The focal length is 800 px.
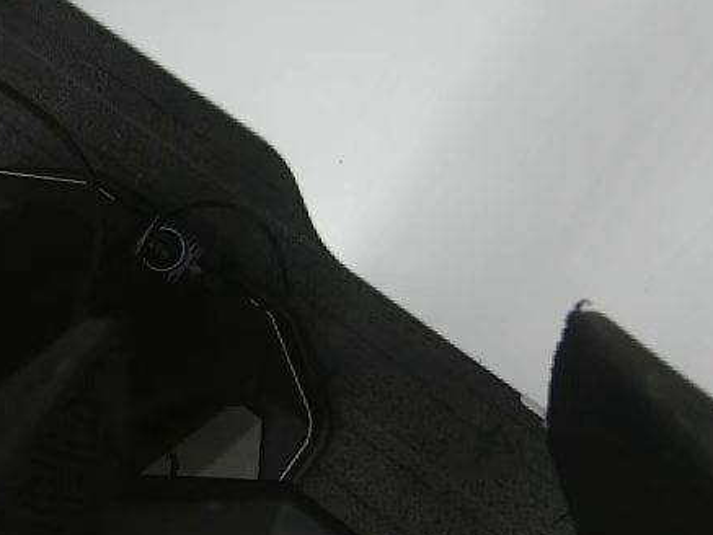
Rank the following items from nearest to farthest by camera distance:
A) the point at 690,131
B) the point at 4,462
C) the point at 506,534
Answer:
the point at 4,462 < the point at 690,131 < the point at 506,534

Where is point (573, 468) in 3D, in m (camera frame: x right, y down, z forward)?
(0.030, 0.028, 0.115)

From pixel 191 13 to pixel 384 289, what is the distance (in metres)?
0.147

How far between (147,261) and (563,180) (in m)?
0.796

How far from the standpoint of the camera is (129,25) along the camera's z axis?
348 millimetres

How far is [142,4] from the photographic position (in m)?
0.348

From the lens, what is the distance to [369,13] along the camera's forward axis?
0.339m

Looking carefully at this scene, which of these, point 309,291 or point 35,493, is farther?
point 309,291

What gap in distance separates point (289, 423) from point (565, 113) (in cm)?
78.3

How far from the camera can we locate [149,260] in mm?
1045

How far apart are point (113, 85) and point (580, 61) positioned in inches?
35.92

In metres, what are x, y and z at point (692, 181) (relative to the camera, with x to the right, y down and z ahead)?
(0.134, -0.034, 0.322)

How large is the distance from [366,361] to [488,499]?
9.46 inches

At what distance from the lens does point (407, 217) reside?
1.092 feet

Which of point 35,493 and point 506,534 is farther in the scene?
point 506,534

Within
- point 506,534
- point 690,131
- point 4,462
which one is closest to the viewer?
point 4,462

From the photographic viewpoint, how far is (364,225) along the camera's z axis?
0.334 m

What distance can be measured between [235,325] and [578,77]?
0.788 meters

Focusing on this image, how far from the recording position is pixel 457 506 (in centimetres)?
108.6

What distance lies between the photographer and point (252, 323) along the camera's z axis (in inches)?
41.72

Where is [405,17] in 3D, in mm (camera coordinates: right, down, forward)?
(21, -107, 338)

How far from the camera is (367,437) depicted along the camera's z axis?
43.03 inches

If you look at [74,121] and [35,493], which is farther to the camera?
[74,121]
